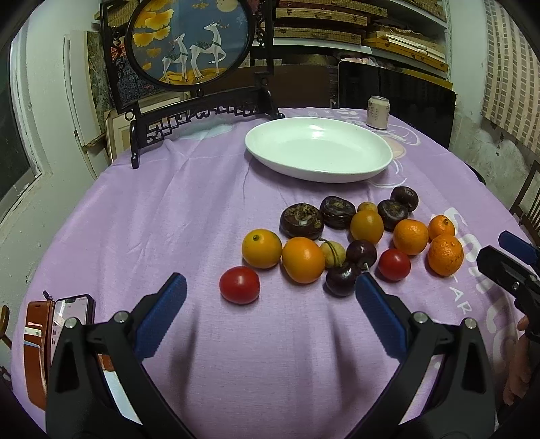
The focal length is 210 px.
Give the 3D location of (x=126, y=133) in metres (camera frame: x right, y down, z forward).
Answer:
(-0.945, -0.531, 1.054)

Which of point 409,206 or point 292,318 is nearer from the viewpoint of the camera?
point 292,318

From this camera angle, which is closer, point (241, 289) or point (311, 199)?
point (241, 289)

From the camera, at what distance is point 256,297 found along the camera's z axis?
0.508ft

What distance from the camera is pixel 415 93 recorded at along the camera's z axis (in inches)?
35.24

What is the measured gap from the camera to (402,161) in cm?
33.7

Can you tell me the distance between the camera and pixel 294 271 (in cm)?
16.1

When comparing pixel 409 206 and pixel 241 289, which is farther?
pixel 409 206

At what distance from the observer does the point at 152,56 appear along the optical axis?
29.6 centimetres

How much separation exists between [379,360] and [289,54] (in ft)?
4.49

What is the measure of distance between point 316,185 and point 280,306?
176 millimetres

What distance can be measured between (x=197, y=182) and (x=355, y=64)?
3.638 feet

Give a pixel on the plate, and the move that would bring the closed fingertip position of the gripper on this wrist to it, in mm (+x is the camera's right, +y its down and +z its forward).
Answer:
(287,165), offset (22, -95, 123)

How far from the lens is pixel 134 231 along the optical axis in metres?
0.23

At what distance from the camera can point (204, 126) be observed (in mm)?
525

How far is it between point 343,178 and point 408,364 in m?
0.23

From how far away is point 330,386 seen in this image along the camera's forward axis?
0.340 feet

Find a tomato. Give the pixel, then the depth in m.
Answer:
(240,284), 0.147 m

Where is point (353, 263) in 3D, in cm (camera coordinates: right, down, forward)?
(7.1, 4.2, 16.4)
